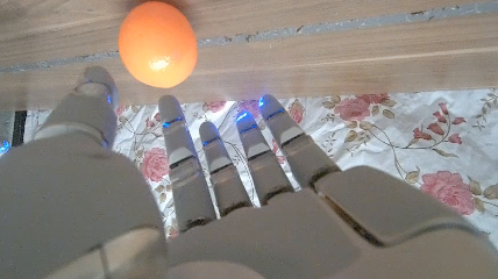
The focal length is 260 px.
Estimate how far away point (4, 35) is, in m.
0.324
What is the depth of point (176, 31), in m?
0.232
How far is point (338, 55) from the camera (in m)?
0.345
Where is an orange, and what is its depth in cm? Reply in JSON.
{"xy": [157, 43], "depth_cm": 22.8}
